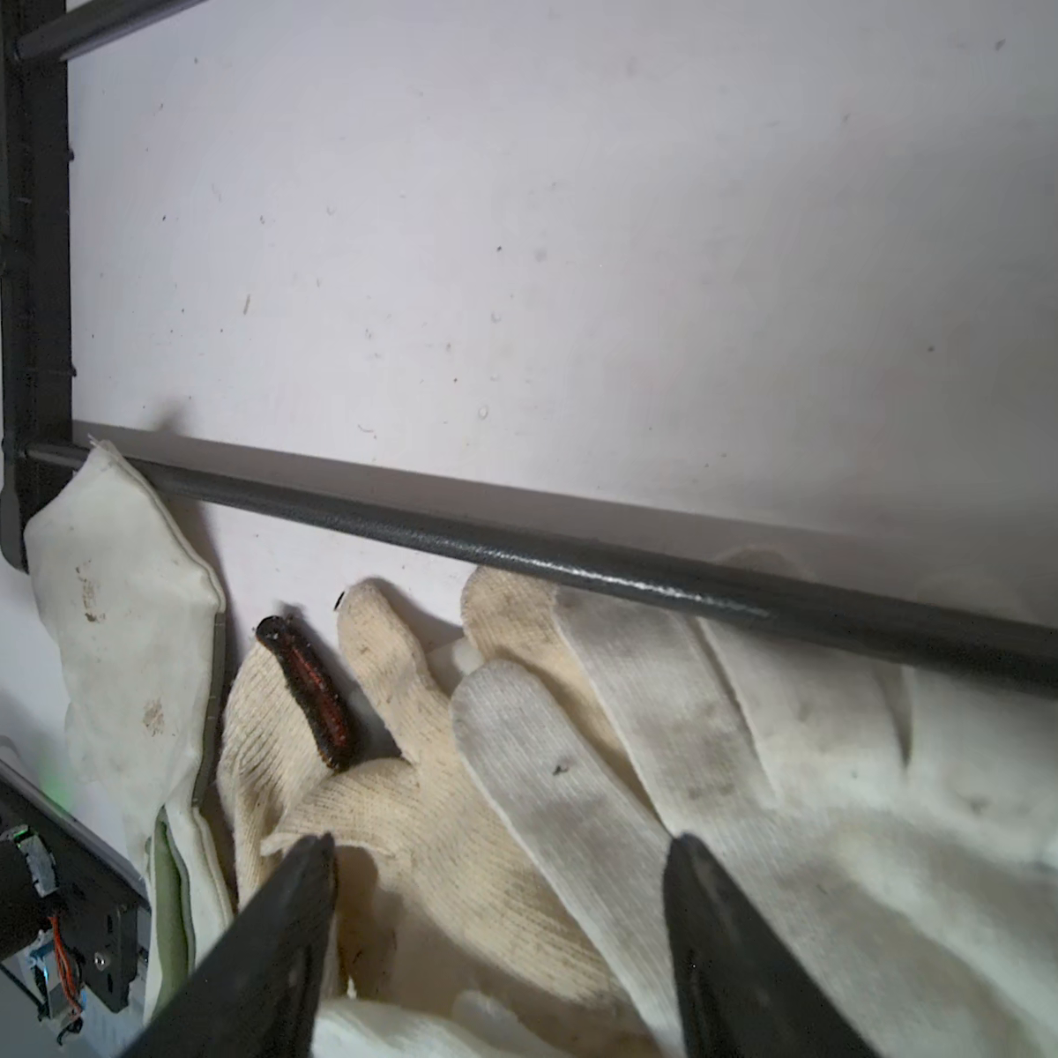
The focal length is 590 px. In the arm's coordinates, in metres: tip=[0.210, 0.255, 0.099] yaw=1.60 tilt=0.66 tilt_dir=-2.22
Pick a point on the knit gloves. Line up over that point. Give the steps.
Knit gloves: at (560, 805)
Where the gripper would land: (636, 715)
Error right in the picture ≈ -0.018 m
Error up in the picture ≈ -0.024 m
Picture right, in the arm's axes = (cos(yaw), sin(yaw)) = (cos(1.60), sin(1.60)) = (-0.029, 1.000)
Picture up, in the arm's axes = (-sin(yaw), cos(yaw)) = (-1.000, -0.029)
Move = error right × picture right + error up × picture up = -0.018 × (-0.029, 1.000) + (-0.024) × (-1.000, -0.029) = (0.025, -0.017) m
New position = tip + move = (0.210, 0.255) + (0.025, -0.017) = (0.235, 0.238) m
Distance to move = √(0.025² + (-0.017)²) = 0.030 m
Lined up already (within 0.02 m)? 0.030 ≥ 0.02, so no
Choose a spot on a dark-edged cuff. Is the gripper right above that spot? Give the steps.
Dark-edged cuff: at (309, 686)
Where the gripper would land: (636, 715)
Error right in the picture ≈ -0.134 m
Error up in the picture ≈ -0.019 m (as if seen from straight overhead; perspective puts the point's pixel above the landing spot)
Picture right, in the arm's axes = (cos(yaw), sin(yaw)) = (cos(1.60), sin(1.60)) = (-0.029, 1.000)
Picture up, in the arm's axes = (-sin(yaw), cos(yaw)) = (-1.000, -0.029)
Move = error right × picture right + error up × picture up = -0.134 × (-0.029, 1.000) + (-0.019) × (-1.000, -0.029) = (0.023, -0.133) m
New position = tip + move = (0.210, 0.255) + (0.023, -0.133) = (0.233, 0.122) m
Distance to move = √(0.023² + (-0.133)²) = 0.135 m
Lined up (within 0.02 m)? 0.135 ≥ 0.02, so no
